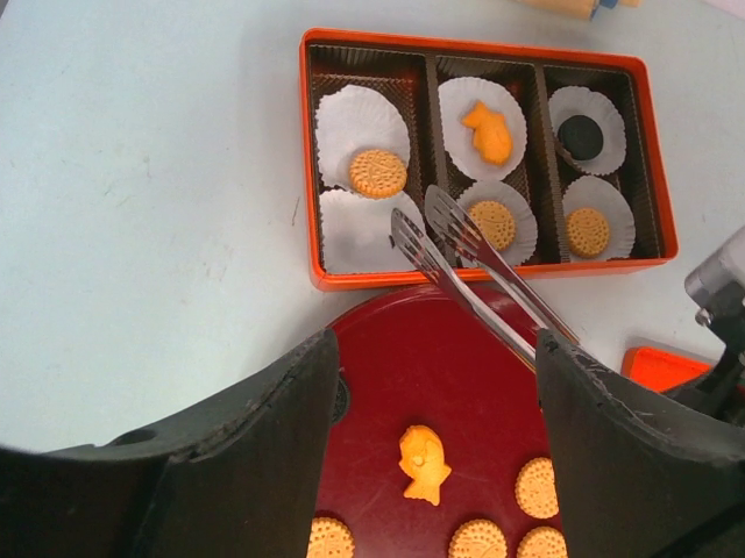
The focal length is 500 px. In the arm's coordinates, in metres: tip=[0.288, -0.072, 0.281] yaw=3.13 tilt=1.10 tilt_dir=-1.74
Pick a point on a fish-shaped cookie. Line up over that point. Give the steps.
Fish-shaped cookie: pixel (423, 465)
Going straight down, the gripper lands at: (343, 366)
Error right in the picture ≈ 0.062 m
Error up in the picture ≈ -0.077 m
Picture right, in the arm's axes = (cos(yaw), sin(yaw)) = (cos(3.13), sin(3.13)) = (-1.000, 0.012)
Picture up, in the arm's axes = (-sin(yaw), cos(yaw)) = (-0.012, -1.000)
Move = error right × picture right + error up × picture up = 0.062 × (-1.000, 0.012) + (-0.077) × (-0.012, -1.000) = (-0.061, 0.078) m
Target = tip + move = (0.288, -0.072) + (-0.061, 0.078) = (0.227, 0.006) m
Length of the move = √((-0.061)² + 0.078²) = 0.099 m
Already lined up (within 0.02 m)? 0.099 ≥ 0.02, so no
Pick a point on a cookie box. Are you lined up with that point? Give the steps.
Cookie box: pixel (396, 64)
Going straight down, the gripper lands at: (343, 366)
Error right in the picture ≈ 0.034 m
Error up in the picture ≈ 0.258 m
Picture right, in the arm's axes = (cos(yaw), sin(yaw)) = (cos(3.13), sin(3.13)) = (-1.000, 0.012)
Picture up, in the arm's axes = (-sin(yaw), cos(yaw)) = (-0.012, -1.000)
Move = error right × picture right + error up × picture up = 0.034 × (-1.000, 0.012) + 0.258 × (-0.012, -1.000) = (-0.037, -0.258) m
Target = tip + move = (0.288, -0.072) + (-0.037, -0.258) = (0.251, -0.330) m
Length of the move = √((-0.037)² + (-0.258)²) = 0.261 m
Lined up (within 0.02 m)? 0.261 ≥ 0.02, so no
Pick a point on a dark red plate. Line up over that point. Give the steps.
Dark red plate: pixel (433, 374)
Going straight down, the gripper lands at: (343, 366)
Error right in the picture ≈ 0.075 m
Error up in the picture ≈ -0.007 m
Picture right, in the arm's axes = (cos(yaw), sin(yaw)) = (cos(3.13), sin(3.13)) = (-1.000, 0.012)
Picture up, in the arm's axes = (-sin(yaw), cos(yaw)) = (-0.012, -1.000)
Move = error right × picture right + error up × picture up = 0.075 × (-1.000, 0.012) + (-0.007) × (-0.012, -1.000) = (-0.075, 0.008) m
Target = tip + move = (0.288, -0.072) + (-0.075, 0.008) = (0.213, -0.064) m
Length of the move = √((-0.075)² + 0.008²) = 0.075 m
Already lined up (within 0.02 m)? 0.075 ≥ 0.02, so no
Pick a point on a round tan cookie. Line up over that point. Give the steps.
Round tan cookie: pixel (378, 173)
Going straight down, the gripper lands at: (343, 366)
Error right in the picture ≈ 0.022 m
Error up in the picture ≈ 0.157 m
Picture right, in the arm's axes = (cos(yaw), sin(yaw)) = (cos(3.13), sin(3.13)) = (-1.000, 0.012)
Picture up, in the arm's axes = (-sin(yaw), cos(yaw)) = (-0.012, -1.000)
Move = error right × picture right + error up × picture up = 0.022 × (-1.000, 0.012) + 0.157 × (-0.012, -1.000) = (-0.024, -0.157) m
Target = tip + move = (0.288, -0.072) + (-0.024, -0.157) = (0.264, -0.229) m
Length of the move = √((-0.024)² + (-0.157)²) = 0.159 m
Already lined up (within 0.02 m)? 0.159 ≥ 0.02, so no
